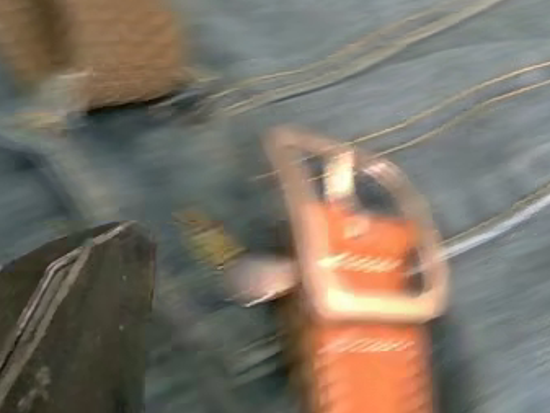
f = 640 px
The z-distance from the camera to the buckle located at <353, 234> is 0.14 m.
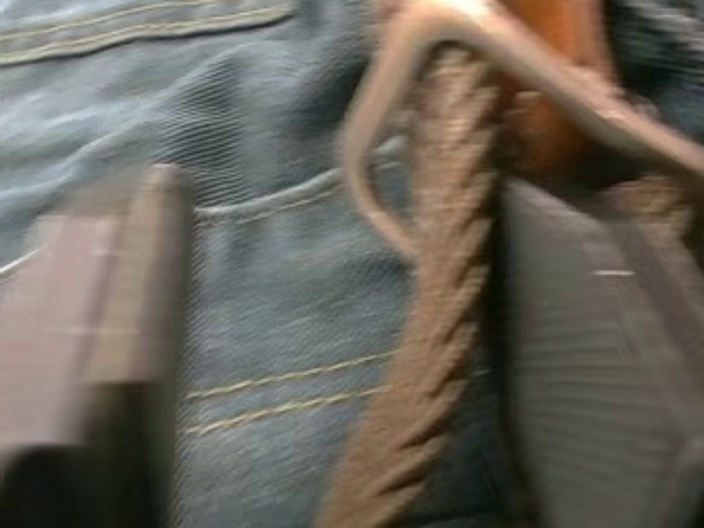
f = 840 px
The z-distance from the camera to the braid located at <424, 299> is 0.09 m.
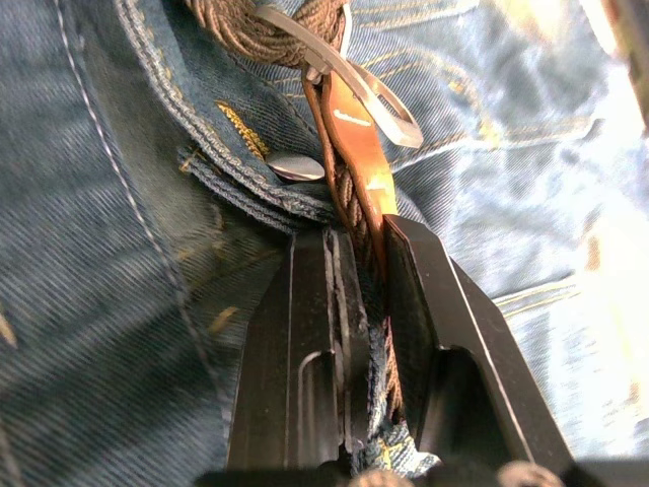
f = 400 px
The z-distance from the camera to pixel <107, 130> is 0.09 m.
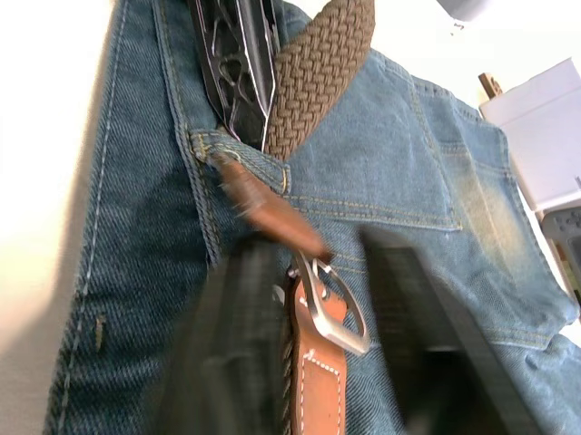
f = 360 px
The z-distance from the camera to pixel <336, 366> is 0.11 m.
